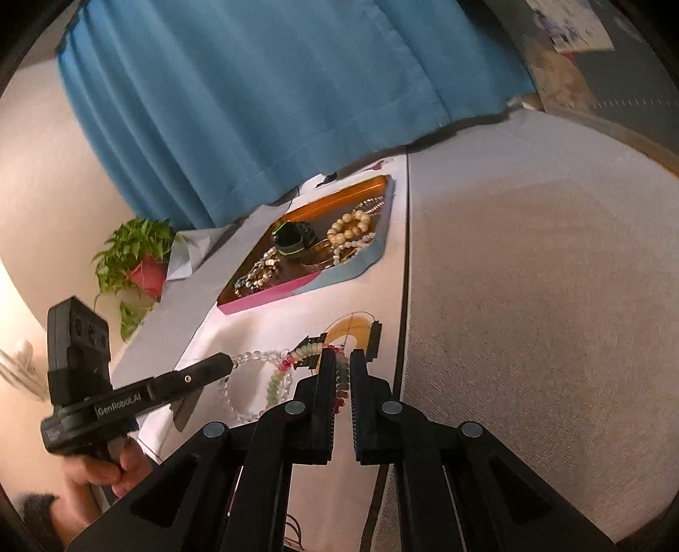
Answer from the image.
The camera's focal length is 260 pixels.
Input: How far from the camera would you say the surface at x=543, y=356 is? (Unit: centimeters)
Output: Its depth is about 9.8 cm.
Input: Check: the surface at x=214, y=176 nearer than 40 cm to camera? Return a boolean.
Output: False
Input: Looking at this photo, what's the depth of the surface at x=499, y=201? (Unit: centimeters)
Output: Estimated at 21.1 cm.
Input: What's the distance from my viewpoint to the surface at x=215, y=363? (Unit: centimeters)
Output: I'd say 17.9 cm.
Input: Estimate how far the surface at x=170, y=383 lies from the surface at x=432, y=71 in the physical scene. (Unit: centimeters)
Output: I get 63.2 cm.
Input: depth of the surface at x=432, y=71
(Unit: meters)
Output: Looks like 0.374 m.
